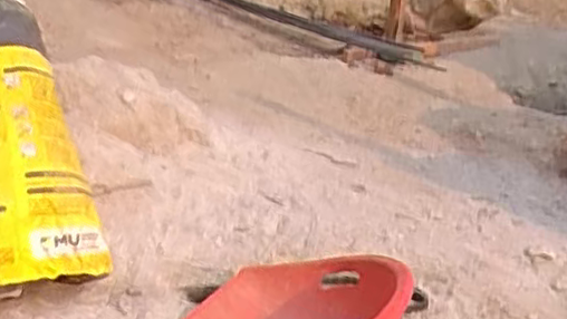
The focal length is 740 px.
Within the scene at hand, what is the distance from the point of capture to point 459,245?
5.248 feet

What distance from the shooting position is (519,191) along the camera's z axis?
2010 mm

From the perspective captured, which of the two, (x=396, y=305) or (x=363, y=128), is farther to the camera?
(x=363, y=128)

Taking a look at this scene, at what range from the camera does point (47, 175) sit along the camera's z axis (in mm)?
1382

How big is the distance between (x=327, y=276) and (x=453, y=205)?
0.641 m

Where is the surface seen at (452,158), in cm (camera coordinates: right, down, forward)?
(51.6, -0.2, 228.4)

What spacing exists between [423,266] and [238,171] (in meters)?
0.725

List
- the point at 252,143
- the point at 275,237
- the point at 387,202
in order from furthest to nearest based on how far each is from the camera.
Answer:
the point at 252,143 > the point at 387,202 > the point at 275,237

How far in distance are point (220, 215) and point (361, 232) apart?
34.7cm

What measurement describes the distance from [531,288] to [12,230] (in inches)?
38.15

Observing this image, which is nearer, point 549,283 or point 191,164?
point 549,283

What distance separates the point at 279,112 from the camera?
109.24 inches

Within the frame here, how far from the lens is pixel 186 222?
5.658 ft

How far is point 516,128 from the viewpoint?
2.606m

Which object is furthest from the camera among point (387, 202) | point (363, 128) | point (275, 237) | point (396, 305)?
point (363, 128)

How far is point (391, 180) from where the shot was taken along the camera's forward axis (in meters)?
2.032

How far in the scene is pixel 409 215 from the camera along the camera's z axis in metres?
1.772

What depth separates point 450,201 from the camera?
1.906m

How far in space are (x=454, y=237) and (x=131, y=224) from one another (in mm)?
721

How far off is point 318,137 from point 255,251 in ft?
3.045

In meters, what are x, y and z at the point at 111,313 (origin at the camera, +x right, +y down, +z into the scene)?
(-0.321, 0.288, 1.382)

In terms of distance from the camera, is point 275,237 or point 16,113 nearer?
point 16,113

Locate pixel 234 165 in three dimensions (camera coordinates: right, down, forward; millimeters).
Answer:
(-135, 17, 2056)
